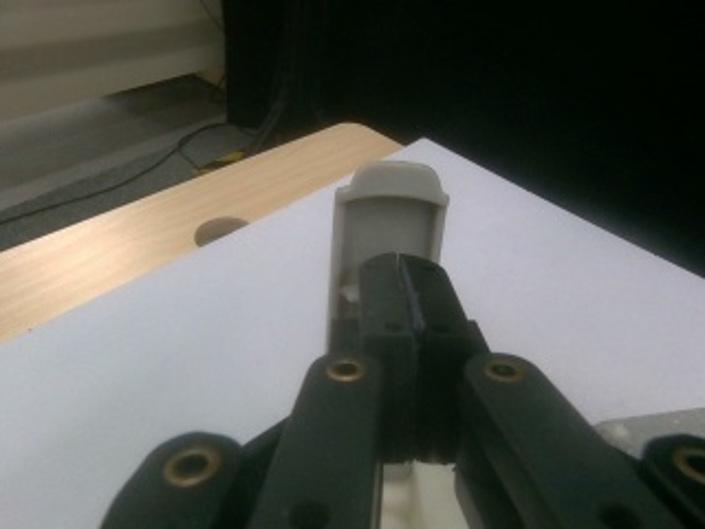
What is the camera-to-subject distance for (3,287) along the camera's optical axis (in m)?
0.329

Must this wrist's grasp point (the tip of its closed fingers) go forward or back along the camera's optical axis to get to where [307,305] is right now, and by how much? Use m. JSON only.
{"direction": "forward", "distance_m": 0.210}

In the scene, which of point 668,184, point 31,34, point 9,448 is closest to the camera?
point 9,448

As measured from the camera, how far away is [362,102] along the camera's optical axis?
1.135 metres

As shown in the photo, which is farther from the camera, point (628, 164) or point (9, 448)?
point (628, 164)

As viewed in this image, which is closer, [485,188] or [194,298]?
[194,298]

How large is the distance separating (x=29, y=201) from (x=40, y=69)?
379 millimetres

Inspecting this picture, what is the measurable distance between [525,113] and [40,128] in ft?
5.375

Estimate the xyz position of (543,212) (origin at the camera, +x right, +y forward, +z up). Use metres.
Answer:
(0.181, 0.454, 0.049)

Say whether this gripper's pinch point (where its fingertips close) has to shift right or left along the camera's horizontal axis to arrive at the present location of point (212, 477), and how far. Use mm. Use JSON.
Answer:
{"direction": "left", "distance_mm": 25}

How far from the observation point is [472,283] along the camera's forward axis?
1.201ft

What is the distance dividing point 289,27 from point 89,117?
3.242 feet

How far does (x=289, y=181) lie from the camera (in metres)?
0.472

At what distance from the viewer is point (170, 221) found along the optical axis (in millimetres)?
404

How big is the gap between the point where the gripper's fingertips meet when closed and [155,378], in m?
0.204

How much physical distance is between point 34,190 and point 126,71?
1.498ft

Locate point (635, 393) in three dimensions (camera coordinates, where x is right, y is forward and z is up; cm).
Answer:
(18.3, 30.8, -8.4)

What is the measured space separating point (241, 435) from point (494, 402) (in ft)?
0.701

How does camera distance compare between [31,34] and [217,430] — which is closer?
[217,430]

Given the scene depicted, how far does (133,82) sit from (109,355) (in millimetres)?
1476

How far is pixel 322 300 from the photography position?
32.9 cm

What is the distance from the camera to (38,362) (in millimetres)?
265

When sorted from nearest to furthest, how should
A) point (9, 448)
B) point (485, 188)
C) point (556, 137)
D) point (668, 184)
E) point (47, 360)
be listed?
point (9, 448) < point (47, 360) < point (485, 188) < point (668, 184) < point (556, 137)

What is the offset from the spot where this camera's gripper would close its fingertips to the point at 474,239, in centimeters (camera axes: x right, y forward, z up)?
(9.5, 29.4, 2.9)

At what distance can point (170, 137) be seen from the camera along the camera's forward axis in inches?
68.88

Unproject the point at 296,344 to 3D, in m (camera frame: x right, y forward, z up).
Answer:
(-0.035, 0.299, -0.050)

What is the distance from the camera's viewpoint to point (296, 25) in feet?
3.959
